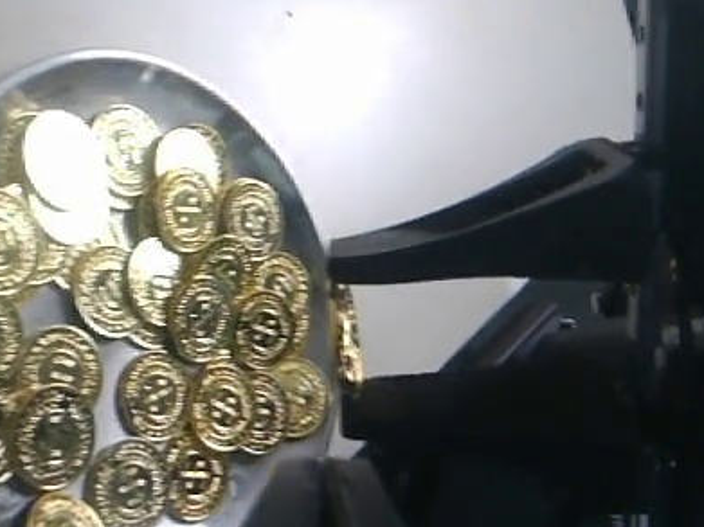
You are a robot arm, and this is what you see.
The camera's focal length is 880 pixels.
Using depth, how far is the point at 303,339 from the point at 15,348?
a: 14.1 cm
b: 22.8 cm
a
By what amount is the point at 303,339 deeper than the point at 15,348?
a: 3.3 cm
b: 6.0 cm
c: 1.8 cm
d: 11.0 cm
d
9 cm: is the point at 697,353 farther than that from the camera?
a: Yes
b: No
a
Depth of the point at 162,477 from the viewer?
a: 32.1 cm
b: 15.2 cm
a
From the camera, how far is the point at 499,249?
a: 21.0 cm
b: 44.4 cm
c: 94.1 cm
a
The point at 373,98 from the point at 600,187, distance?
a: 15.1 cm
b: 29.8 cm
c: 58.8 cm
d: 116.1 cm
b
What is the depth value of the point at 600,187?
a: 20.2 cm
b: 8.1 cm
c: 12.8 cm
a
